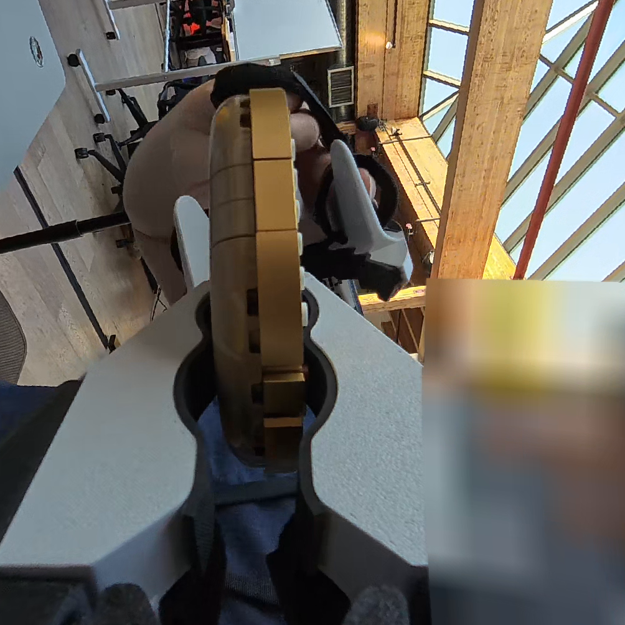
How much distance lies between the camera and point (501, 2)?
424.3 cm

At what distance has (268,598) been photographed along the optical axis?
30.9 cm

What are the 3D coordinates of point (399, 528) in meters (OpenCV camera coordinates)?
(0.011, 0.029, 0.069)

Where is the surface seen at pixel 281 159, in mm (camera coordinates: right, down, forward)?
(-7, -31, 101)

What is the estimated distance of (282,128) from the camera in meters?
0.104

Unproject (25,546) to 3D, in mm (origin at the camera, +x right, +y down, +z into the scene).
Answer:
(-38, 31, 62)

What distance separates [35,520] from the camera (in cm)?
6.5

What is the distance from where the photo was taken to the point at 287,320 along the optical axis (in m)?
0.099

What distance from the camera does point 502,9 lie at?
427.6 cm

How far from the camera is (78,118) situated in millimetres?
2634

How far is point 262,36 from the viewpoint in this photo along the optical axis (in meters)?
3.004

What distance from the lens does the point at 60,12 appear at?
2579 mm

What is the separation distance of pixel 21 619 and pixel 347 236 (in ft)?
0.612
